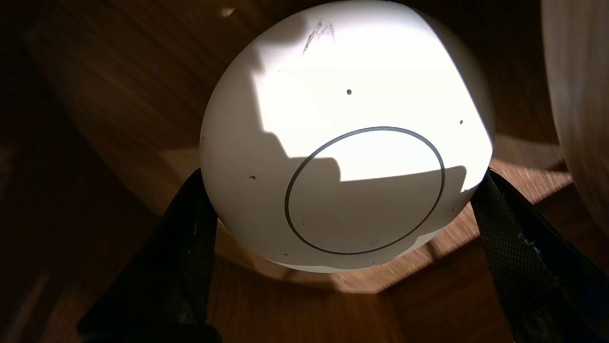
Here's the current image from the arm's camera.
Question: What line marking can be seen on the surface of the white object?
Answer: There is a thin dark ring on it.

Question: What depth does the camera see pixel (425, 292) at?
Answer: 0.223 metres

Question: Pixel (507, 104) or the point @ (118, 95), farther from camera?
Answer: Pixel (507, 104)

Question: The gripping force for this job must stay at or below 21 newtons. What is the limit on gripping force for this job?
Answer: 21 newtons

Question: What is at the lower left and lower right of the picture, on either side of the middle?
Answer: Those are the black fingers of the gripper.

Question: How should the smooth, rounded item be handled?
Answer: Hold it firmly but gently from both sides, and set it down softly so it doesn't slip or chip.

